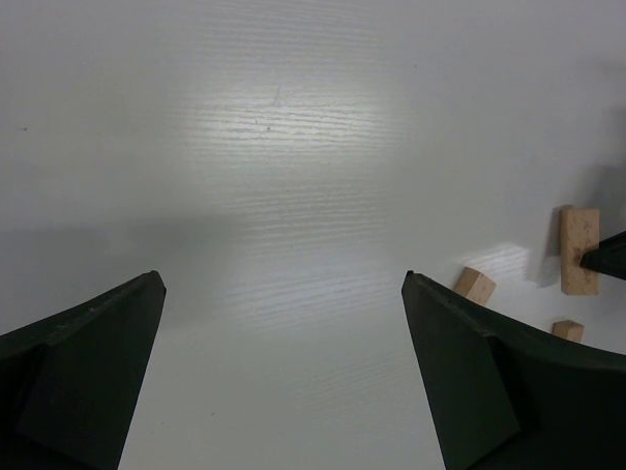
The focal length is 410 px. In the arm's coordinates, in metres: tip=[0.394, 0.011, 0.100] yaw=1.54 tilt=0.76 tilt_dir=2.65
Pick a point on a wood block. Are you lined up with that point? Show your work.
Wood block: pixel (578, 224)
Spot straight below the gripper: (223, 235)
Error right in the picture: about 0.308 m
Error up in the picture: about -0.017 m, ignoring height (the point only appears above the landing spot because of the viewpoint)
Picture right, in the arm's axes = (cos(yaw), sin(yaw)) = (cos(1.54), sin(1.54)) = (0.031, 1.000)
Picture up, in the arm's axes = (-sin(yaw), cos(yaw)) = (-1.000, 0.031)
Move = error right * picture right + error up * picture up = 0.308 * (0.031, 1.000) + (-0.017) * (-1.000, 0.031) = (0.027, 0.307) m
Goal = tip + move = (0.394, 0.011) + (0.027, 0.307) = (0.421, 0.318) m
Distance to move = sqrt(0.027^2 + 0.307^2) = 0.308 m
Lined up (within 0.02 m)? 0.308 >= 0.02, so no
